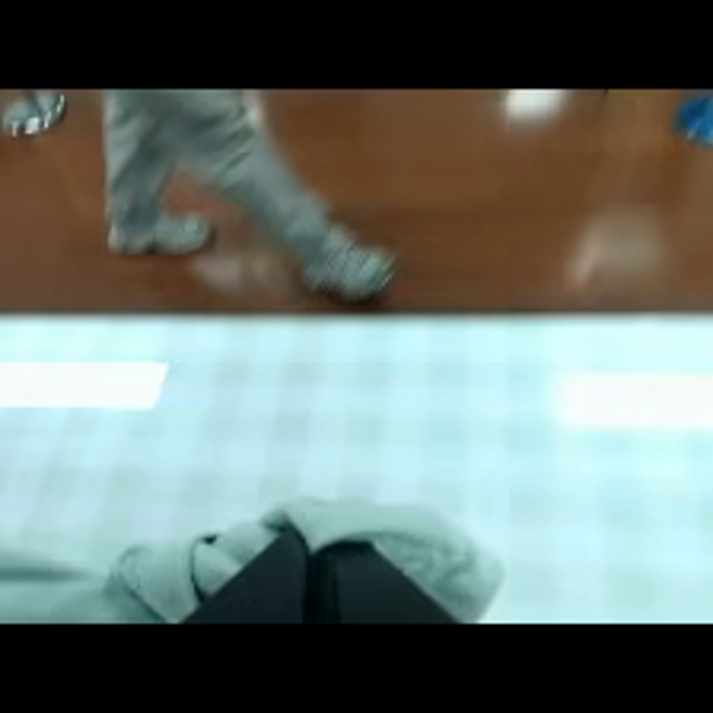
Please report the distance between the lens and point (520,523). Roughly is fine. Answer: It's about 65 centimeters away.
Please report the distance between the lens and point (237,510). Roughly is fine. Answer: It's about 71 centimeters away.
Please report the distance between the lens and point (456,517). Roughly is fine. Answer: It's about 67 centimeters away.
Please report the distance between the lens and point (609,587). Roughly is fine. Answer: It's about 61 centimeters away.
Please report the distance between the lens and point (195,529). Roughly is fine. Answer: It's about 70 centimeters away.
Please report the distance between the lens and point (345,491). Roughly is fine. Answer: It's about 70 centimeters away.
